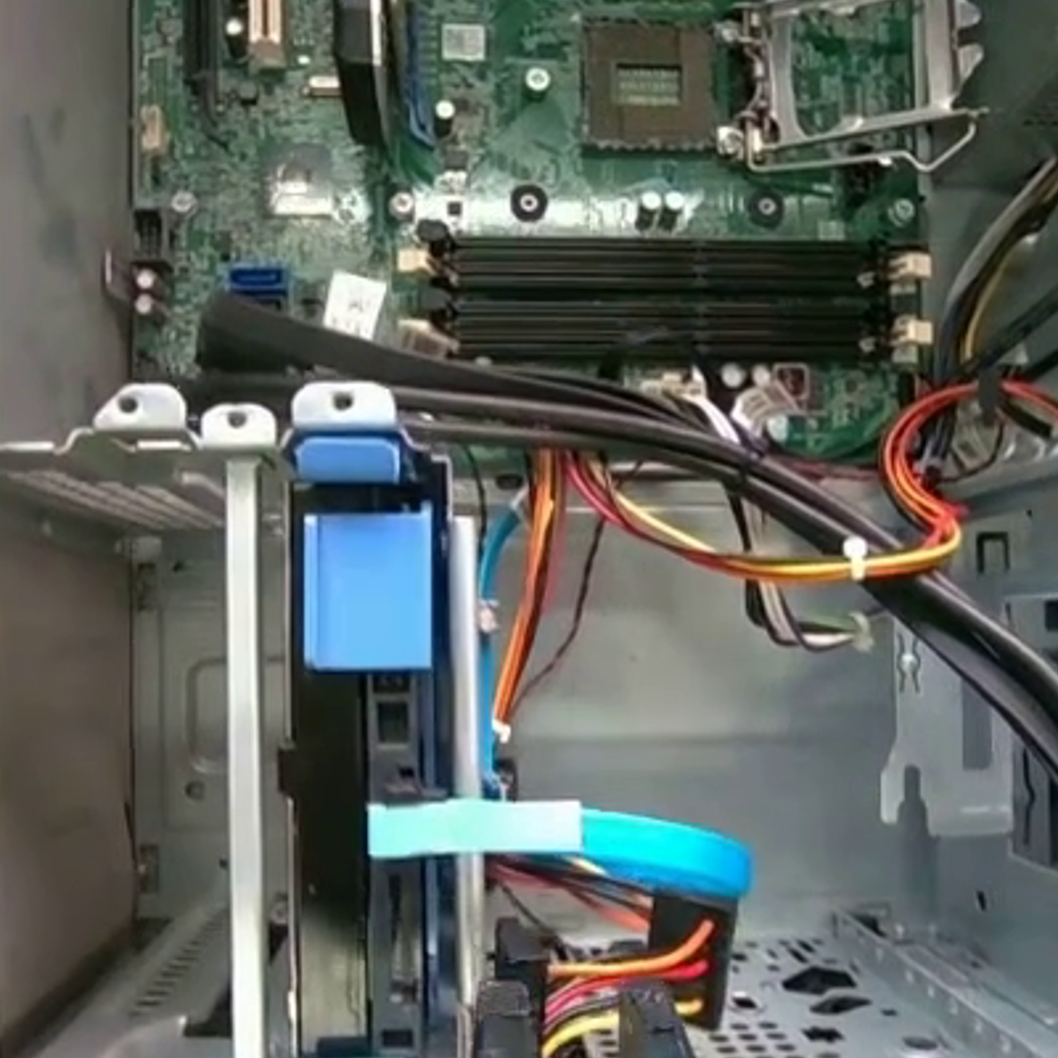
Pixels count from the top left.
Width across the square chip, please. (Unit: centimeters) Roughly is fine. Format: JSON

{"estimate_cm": 4}

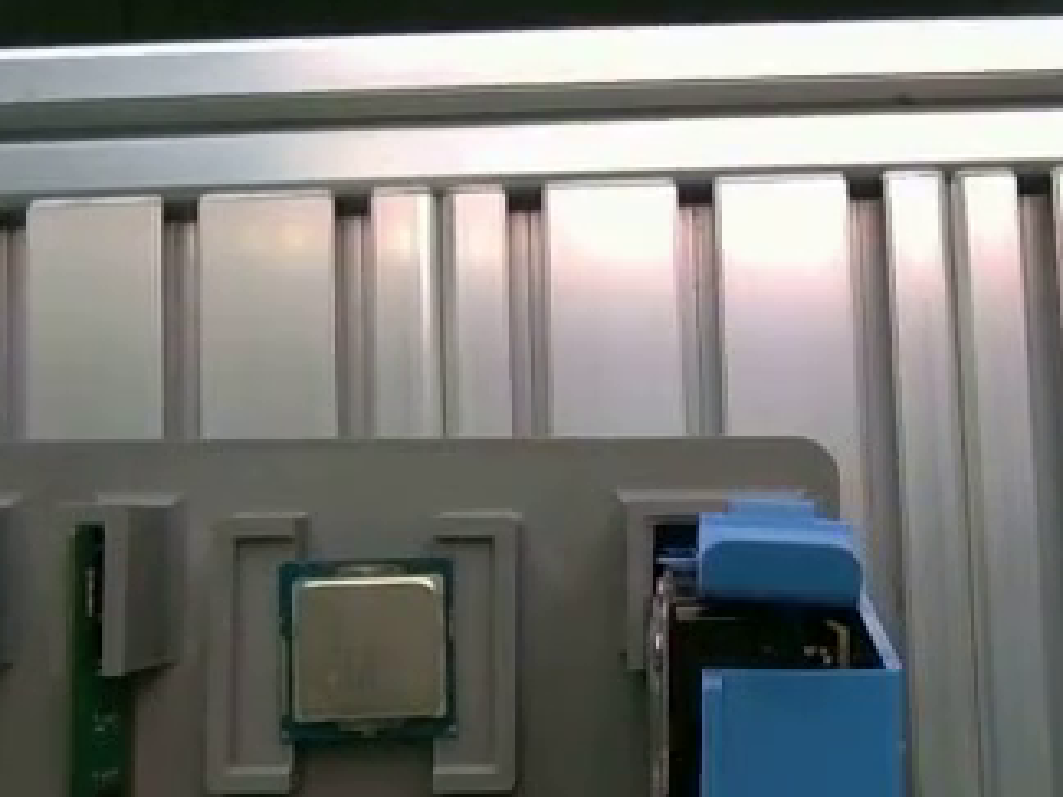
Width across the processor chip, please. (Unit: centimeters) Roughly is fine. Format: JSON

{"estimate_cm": 3}

